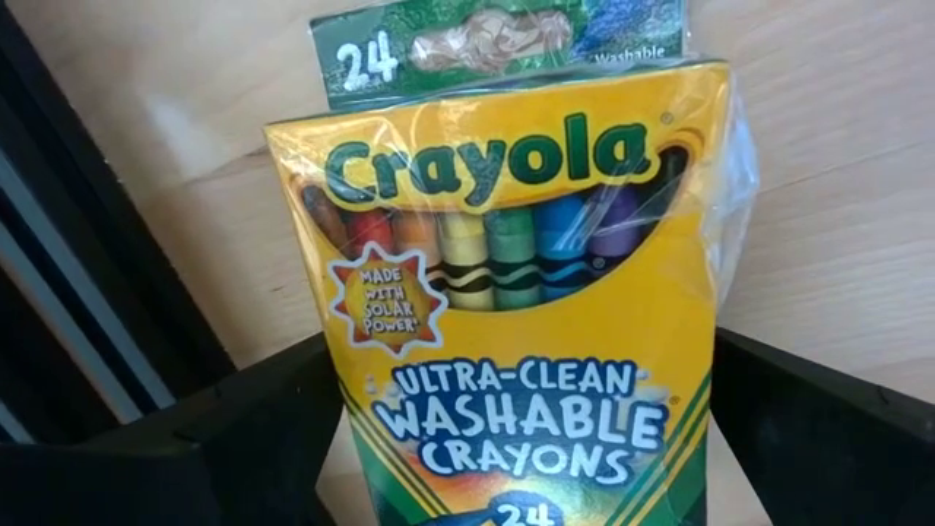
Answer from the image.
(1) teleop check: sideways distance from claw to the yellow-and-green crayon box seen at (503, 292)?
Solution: left by 0.5 centimeters
